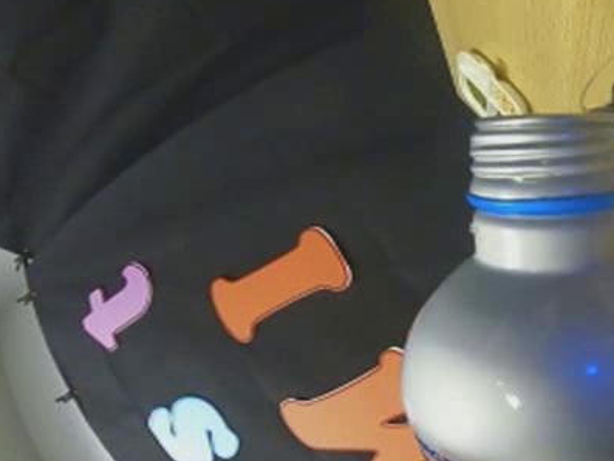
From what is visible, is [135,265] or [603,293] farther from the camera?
[135,265]

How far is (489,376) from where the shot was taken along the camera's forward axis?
72 mm

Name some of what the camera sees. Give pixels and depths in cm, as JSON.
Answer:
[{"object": "bottle", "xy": [560, 390], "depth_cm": 6.5}]

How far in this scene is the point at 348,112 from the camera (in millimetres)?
698

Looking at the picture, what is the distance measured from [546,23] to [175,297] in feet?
2.132

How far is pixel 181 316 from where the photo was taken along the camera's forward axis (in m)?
0.754

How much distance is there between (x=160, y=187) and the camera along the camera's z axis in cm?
77.7

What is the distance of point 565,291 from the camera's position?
7.1 centimetres

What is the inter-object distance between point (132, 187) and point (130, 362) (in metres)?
0.305

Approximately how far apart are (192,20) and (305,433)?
672mm

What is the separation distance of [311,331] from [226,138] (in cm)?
33.9

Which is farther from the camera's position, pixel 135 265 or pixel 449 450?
pixel 135 265

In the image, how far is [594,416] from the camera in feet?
0.204

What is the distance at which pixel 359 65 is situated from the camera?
69.3cm

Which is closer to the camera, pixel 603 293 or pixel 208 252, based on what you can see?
pixel 603 293

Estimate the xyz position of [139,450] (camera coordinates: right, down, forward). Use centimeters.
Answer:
(-33.4, 39.6, 77.9)

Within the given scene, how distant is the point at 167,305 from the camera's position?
765mm

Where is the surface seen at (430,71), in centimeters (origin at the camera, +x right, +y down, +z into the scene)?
(15.3, -25.4, 66.5)
